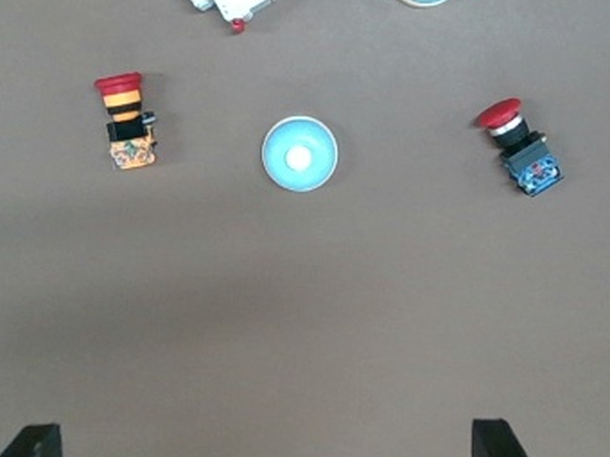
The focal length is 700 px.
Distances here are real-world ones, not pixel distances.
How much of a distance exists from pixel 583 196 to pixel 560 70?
0.111 meters

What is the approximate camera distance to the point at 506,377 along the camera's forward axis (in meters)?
0.633

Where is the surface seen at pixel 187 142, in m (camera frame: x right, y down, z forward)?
(-0.101, -0.075, 0.595)

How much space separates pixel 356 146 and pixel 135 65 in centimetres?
20.0

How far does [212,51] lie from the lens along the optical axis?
0.579 meters

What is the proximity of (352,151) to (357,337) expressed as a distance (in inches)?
6.58

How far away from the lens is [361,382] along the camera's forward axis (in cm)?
63.6

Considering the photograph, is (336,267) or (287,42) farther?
(336,267)

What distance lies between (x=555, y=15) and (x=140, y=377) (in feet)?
1.577

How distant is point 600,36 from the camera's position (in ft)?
1.869

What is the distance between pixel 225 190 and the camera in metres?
0.603

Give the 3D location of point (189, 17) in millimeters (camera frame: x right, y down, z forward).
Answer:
(-97, -178, 573)

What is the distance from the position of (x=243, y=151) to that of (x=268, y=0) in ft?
0.423

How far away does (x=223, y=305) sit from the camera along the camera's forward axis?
62.4 cm

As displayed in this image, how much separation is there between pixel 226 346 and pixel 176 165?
0.552 feet

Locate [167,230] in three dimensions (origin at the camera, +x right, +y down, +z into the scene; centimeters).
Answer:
(-12.0, 0.1, 61.1)

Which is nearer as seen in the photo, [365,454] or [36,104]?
[36,104]

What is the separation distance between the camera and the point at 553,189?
59.7 cm

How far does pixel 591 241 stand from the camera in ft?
1.987

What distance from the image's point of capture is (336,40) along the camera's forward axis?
57.5 cm
